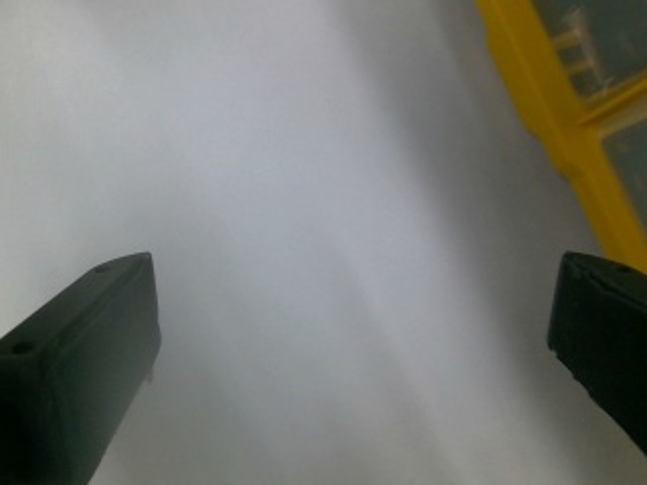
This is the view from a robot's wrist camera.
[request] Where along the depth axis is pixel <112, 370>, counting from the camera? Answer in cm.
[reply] approx. 7.5cm
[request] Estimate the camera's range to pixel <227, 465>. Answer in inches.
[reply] approx. 8.4in
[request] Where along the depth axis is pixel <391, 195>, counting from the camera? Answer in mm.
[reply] approx. 225mm
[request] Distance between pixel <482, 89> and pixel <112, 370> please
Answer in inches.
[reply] approx. 8.7in
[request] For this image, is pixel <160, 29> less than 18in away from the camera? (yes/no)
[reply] yes
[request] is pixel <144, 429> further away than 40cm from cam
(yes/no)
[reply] no
